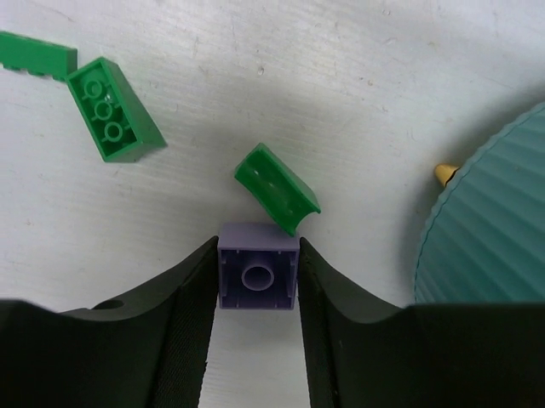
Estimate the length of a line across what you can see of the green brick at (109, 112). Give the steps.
Physical size ≈ 2.0 cm
Endpoints: (86, 124), (138, 98)
Size in pixels = √((138 - 86)² + (124 - 98)²) = 58 px
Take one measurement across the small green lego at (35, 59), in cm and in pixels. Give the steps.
Physical size ≈ 1.1 cm
Endpoints: (32, 74), (40, 41)
Size in pixels = √((40 - 32)² + (74 - 41)²) = 34 px
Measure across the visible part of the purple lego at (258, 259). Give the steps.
Physical size ≈ 3.6 cm
Endpoints: (258, 223), (258, 308)
Size in pixels = 308 - 223 = 85 px
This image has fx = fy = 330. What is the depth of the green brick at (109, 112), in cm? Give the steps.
Depth = focal length × physical size / size in pixels = 330 × 2.0 / 58 = 11.4 cm
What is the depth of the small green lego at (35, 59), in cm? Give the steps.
Depth = focal length × physical size / size in pixels = 330 × 1.1 / 34 = 10.7 cm
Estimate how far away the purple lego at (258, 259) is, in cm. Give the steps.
Depth = focal length × physical size / size in pixels = 330 × 3.6 / 85 = 14.0 cm
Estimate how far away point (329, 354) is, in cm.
6.1
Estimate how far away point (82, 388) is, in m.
0.047
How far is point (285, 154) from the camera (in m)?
0.135
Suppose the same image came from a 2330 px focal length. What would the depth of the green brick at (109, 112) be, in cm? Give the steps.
Depth = focal length × physical size / size in pixels = 2330 × 2.0 / 58 = 80.3 cm
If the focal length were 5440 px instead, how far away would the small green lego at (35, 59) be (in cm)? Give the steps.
Depth = focal length × physical size / size in pixels = 5440 × 1.1 / 34 = 176.0 cm
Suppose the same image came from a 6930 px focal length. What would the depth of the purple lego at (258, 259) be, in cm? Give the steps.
Depth = focal length × physical size / size in pixels = 6930 × 3.6 / 85 = 293.5 cm
